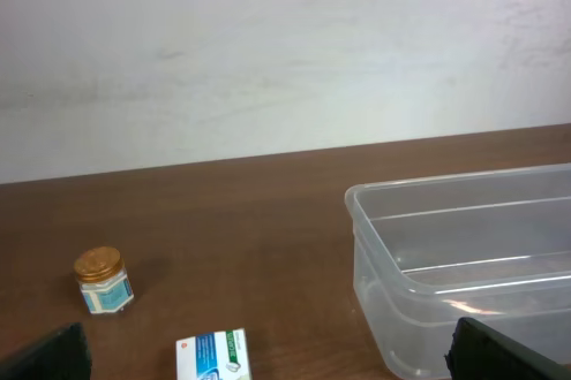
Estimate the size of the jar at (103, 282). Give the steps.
Real size ~ 6.0 cm
Opposite edges: (94, 248), (112, 312)
Apparent size = sqrt((112 - 94)**2 + (312 - 248)**2) = 66 px
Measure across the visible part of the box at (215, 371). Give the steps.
Real size ~ 4.9 cm
Opposite edges: (178, 373), (249, 371)
Apparent size = sqrt((249 - 178)**2 + (373 - 371)**2) = 71 px
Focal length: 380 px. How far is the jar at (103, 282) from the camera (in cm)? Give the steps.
Depth = focal length * real size / apparent size = 380 * 6.0 / 66 = 34.5 cm
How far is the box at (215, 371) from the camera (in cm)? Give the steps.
Depth = focal length * real size / apparent size = 380 * 4.9 / 71 = 26.2 cm
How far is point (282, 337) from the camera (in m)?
0.305
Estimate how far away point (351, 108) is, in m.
0.626
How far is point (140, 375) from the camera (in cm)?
28.1
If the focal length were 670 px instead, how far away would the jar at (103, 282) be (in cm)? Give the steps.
Depth = focal length * real size / apparent size = 670 * 6.0 / 66 = 60.9 cm
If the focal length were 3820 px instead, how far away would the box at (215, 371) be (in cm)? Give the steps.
Depth = focal length * real size / apparent size = 3820 * 4.9 / 71 = 263.6 cm
